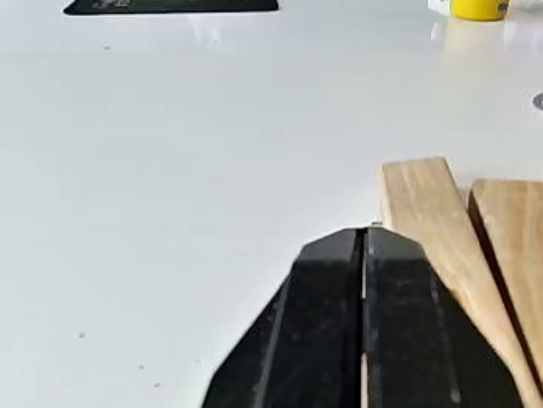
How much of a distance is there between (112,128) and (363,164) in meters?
0.144

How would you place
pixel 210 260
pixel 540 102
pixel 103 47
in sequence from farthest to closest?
pixel 103 47, pixel 540 102, pixel 210 260

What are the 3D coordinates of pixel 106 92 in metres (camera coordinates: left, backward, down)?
(0.101, -0.323, -0.070)

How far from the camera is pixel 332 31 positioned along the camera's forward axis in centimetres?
41.0

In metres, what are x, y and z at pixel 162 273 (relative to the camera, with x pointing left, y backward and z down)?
(0.040, -0.186, 0.026)

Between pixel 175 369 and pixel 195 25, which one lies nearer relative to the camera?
pixel 175 369

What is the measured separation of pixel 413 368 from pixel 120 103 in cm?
28.5

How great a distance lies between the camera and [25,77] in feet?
1.165

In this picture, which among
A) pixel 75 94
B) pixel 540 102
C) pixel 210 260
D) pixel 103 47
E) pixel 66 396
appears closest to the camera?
pixel 66 396

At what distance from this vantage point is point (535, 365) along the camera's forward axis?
0.356ft

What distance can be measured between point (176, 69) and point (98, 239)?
7.01 inches

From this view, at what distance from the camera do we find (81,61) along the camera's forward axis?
371 millimetres

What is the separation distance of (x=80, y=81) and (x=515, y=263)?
11.90 inches

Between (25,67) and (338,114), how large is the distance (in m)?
0.231

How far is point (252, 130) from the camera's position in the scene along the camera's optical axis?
0.879 feet

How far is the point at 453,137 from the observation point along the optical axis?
24.9 cm

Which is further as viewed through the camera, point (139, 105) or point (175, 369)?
point (139, 105)

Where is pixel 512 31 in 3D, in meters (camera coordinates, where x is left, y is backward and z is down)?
(-0.212, -0.389, -0.153)

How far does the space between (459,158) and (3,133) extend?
0.247 metres

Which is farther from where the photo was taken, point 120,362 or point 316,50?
point 316,50

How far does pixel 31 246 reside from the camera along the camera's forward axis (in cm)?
20.7

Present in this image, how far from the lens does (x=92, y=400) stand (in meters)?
0.148

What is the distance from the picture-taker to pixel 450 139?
24.7 centimetres
